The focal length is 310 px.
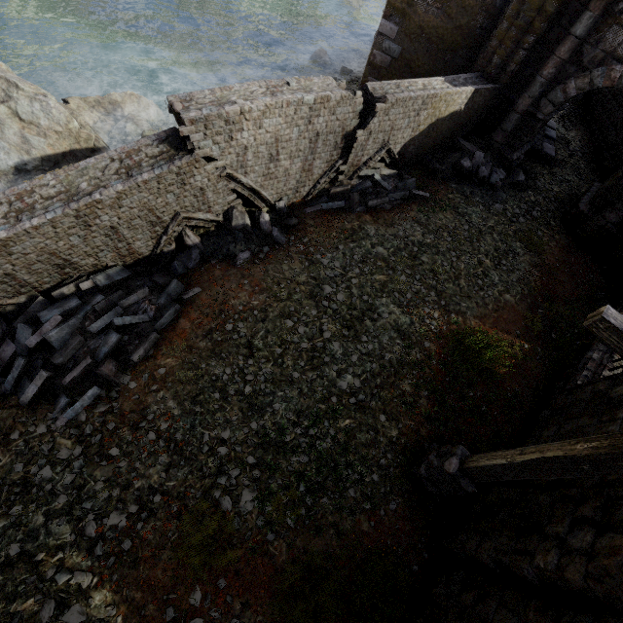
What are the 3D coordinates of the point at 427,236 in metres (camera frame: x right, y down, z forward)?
(3.52, -2.28, 9.42)

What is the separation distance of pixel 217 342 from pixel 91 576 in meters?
4.15

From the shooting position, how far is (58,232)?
578 centimetres

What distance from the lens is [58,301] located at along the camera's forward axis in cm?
638

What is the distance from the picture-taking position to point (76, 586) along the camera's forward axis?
468 cm

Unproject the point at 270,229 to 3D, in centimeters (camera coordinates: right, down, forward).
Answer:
(-108, -215, 813)

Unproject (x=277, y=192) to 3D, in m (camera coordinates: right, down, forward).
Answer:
(-0.91, -3.24, 8.47)

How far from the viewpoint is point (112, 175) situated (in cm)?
603

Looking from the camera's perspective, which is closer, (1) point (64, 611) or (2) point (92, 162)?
(1) point (64, 611)

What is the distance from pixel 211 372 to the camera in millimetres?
6465

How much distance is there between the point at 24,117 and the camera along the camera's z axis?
9.34 metres

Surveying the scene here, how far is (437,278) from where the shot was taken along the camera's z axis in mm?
8711

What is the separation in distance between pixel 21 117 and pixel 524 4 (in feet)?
49.2

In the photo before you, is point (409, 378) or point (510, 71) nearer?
point (409, 378)

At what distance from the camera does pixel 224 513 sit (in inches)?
213

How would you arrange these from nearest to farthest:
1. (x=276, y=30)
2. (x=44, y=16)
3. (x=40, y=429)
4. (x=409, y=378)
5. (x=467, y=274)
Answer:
(x=40, y=429)
(x=409, y=378)
(x=467, y=274)
(x=44, y=16)
(x=276, y=30)

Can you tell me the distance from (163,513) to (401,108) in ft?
34.5

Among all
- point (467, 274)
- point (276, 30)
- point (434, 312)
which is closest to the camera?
point (434, 312)

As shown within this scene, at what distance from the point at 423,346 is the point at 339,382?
2414mm

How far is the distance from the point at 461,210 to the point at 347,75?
11327mm

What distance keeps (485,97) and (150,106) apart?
496 inches

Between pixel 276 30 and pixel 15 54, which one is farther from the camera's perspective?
pixel 276 30

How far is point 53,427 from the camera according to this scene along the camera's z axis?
5609 millimetres
